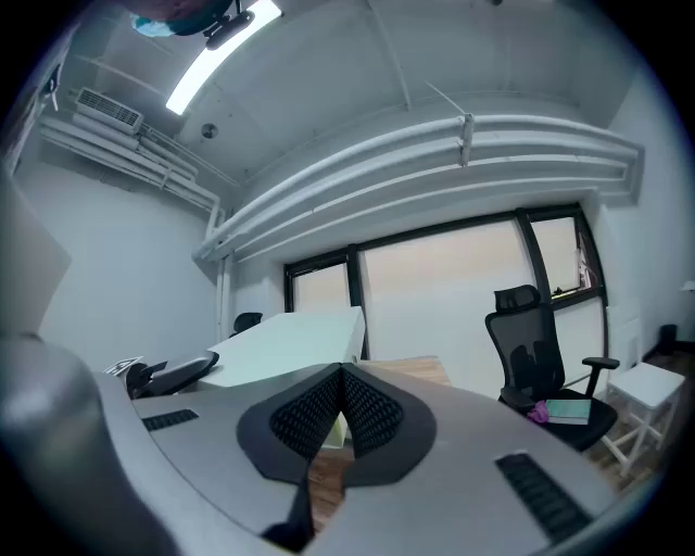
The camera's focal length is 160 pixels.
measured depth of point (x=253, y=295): 187.6 centimetres
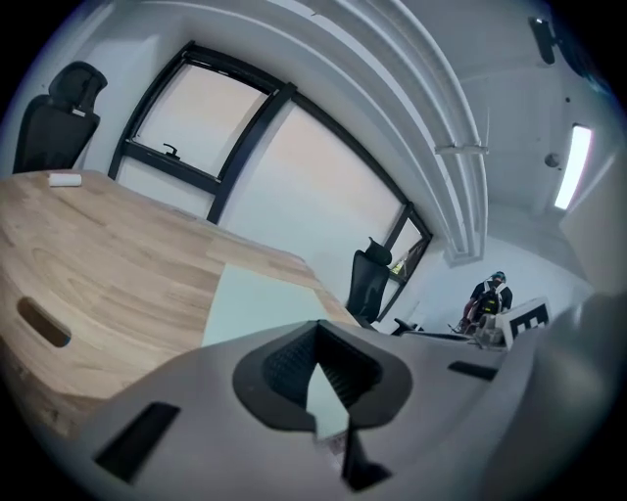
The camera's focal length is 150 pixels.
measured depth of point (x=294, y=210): 116.3 centimetres
